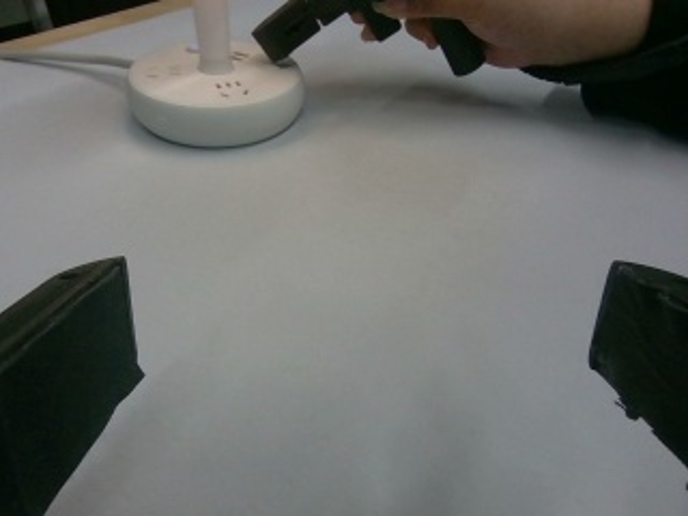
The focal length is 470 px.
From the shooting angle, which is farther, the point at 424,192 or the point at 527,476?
the point at 424,192

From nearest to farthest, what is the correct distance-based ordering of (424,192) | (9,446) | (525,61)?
(9,446) < (424,192) < (525,61)

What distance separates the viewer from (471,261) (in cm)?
23.3

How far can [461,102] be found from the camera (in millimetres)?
368

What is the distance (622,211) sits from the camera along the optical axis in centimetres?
27.5

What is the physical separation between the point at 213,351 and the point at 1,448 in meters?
0.12

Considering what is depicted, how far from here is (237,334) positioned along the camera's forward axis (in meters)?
0.19

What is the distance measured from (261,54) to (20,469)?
32.2 cm

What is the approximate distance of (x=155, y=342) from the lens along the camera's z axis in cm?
18.1

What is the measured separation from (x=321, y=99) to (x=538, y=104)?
17.2 centimetres

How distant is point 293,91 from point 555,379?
0.733 feet

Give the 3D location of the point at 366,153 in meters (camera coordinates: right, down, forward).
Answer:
(0.014, -0.067, 0.300)

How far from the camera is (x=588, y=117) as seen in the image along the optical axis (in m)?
0.37

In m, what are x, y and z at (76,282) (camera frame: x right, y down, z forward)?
(-0.046, 0.004, 0.078)

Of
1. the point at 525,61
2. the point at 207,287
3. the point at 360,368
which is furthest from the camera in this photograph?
the point at 525,61

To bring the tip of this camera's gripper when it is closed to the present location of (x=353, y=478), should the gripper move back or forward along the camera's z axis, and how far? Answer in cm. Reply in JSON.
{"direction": "forward", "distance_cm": 3.6}

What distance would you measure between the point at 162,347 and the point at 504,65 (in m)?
0.29

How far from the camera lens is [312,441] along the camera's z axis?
6.19 inches

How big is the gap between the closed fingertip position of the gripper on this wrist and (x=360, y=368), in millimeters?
76

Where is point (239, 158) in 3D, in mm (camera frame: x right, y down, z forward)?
(-65, -62, 285)

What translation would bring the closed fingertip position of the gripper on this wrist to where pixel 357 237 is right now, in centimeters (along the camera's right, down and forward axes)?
(0.3, -1.8, 12.5)

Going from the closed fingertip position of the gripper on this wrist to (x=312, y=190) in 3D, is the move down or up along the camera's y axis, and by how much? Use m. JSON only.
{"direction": "up", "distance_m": 0.046}

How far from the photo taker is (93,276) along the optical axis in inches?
3.14

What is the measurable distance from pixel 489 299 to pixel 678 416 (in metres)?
0.14

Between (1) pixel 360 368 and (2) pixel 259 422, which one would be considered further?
(1) pixel 360 368

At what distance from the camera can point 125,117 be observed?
312mm
